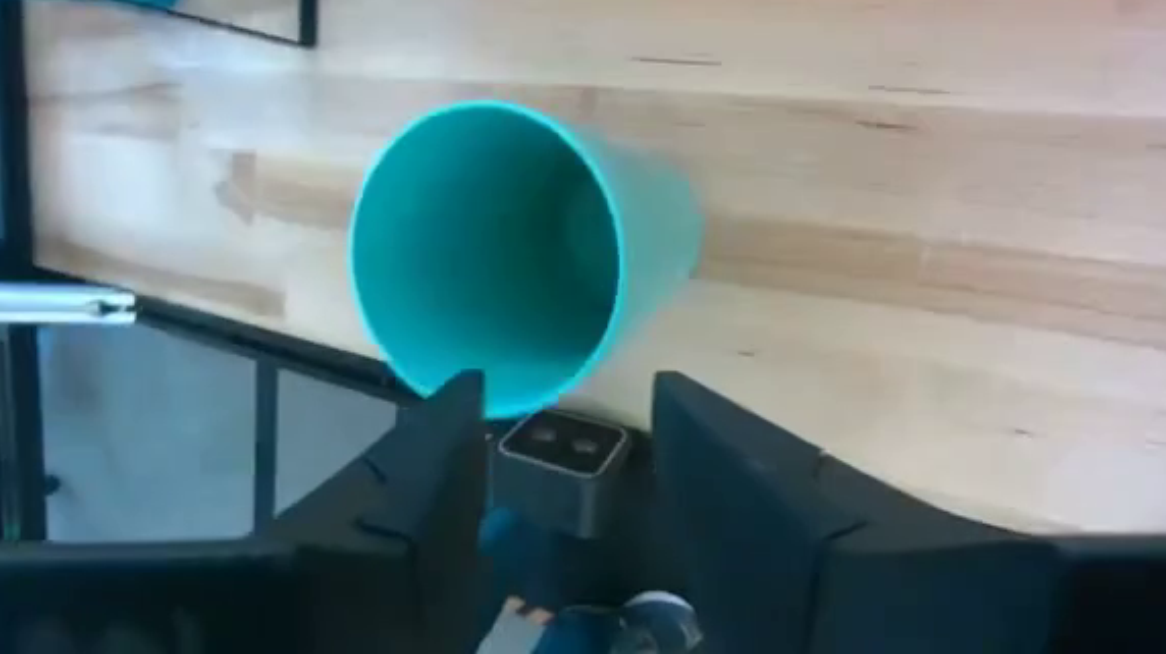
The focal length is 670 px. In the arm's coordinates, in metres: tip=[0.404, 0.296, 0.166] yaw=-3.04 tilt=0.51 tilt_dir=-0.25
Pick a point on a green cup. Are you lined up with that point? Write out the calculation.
Green cup: at (528, 227)
Where the gripper would land: (754, 264)
Error right in the picture ≈ -0.074 m
Error up in the picture ≈ 0.015 m
Picture right, in the arm's axes = (cos(yaw), sin(yaw)) = (cos(-3.04), sin(-3.04)) = (-0.995, -0.101)
Picture up, in the arm's axes = (-sin(yaw), cos(yaw)) = (0.101, -0.995)
Move = error right * picture right + error up * picture up = -0.074 * (-0.995, -0.101) + 0.015 * (0.101, -0.995) = (0.075, -0.007) m
Target = tip + move = (0.404, 0.296) + (0.075, -0.007) = (0.479, 0.289) m
Distance to move = sqrt(0.075^2 + (-0.007)^2) = 0.075 m
Lined up (within 0.02 m)? 0.075 >= 0.02, so no
